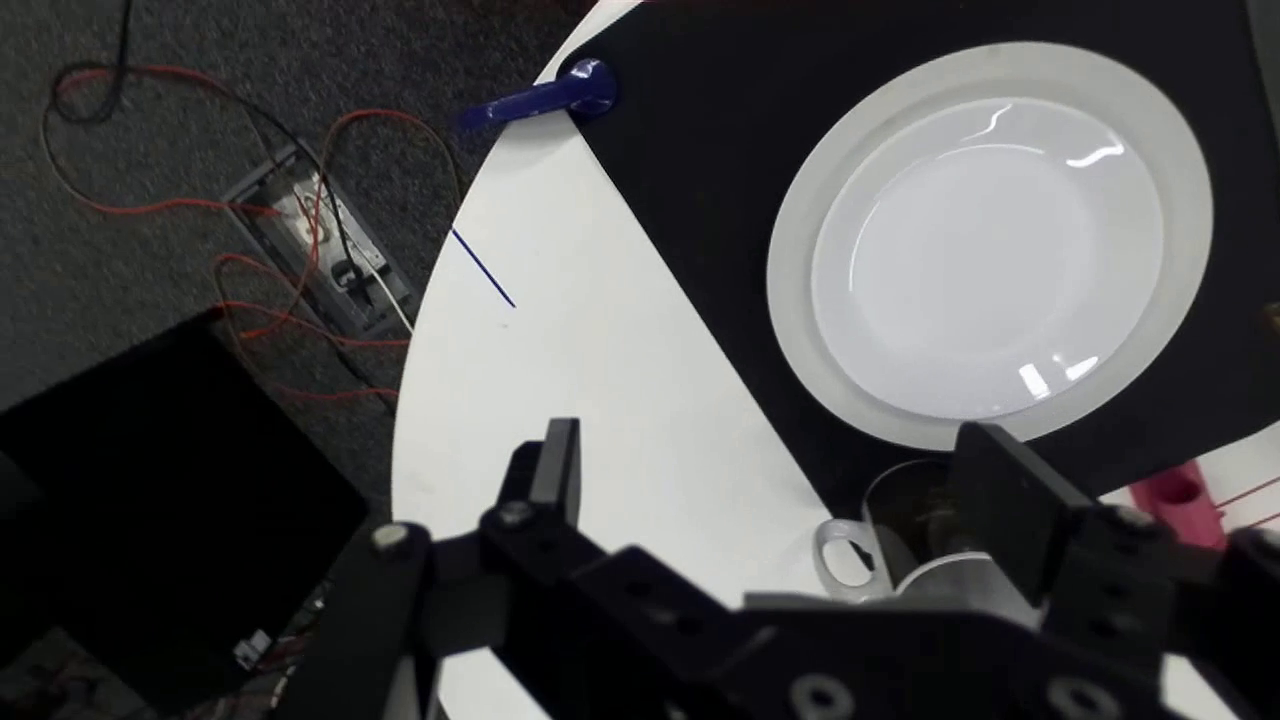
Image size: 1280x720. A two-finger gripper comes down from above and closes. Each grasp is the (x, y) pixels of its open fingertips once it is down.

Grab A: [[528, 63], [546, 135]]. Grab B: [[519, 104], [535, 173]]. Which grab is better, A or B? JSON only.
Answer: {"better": "A", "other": "finger_hits_object"}

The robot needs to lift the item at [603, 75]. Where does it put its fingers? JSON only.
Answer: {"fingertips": [[533, 64], [544, 131]]}

